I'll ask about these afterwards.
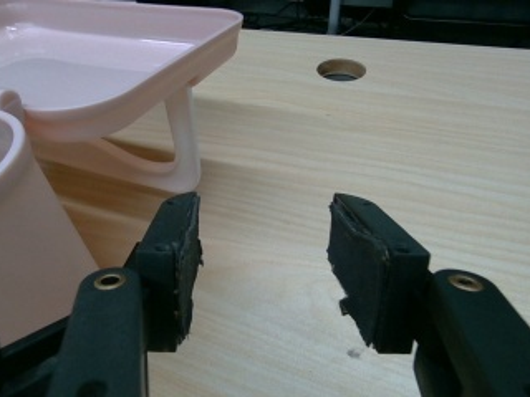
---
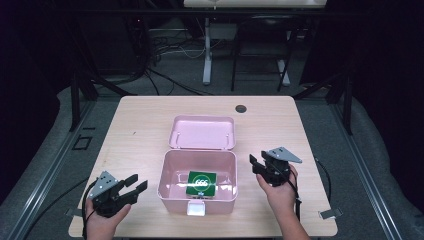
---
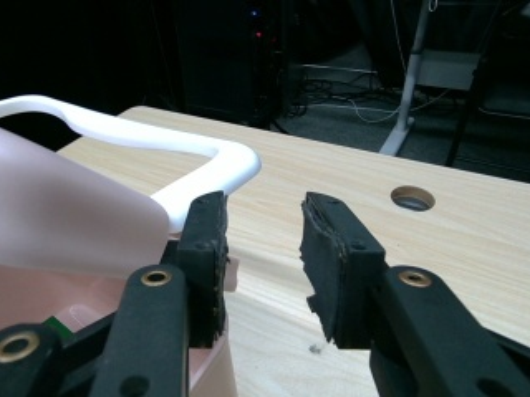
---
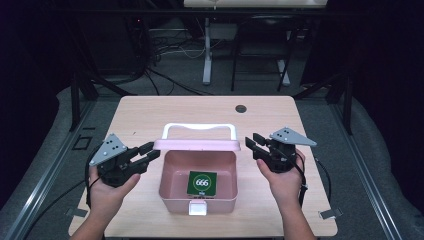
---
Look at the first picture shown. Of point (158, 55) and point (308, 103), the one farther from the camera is point (308, 103).
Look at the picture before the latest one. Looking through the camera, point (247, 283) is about 0.360 m away.
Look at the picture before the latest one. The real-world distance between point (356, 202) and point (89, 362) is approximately 0.418 m.
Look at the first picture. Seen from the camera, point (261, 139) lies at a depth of 0.303 m.
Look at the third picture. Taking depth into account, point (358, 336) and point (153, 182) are 0.462 m apart.
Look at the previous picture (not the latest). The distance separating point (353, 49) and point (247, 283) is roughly 2.015 m.
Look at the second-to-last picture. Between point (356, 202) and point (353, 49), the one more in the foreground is point (356, 202).
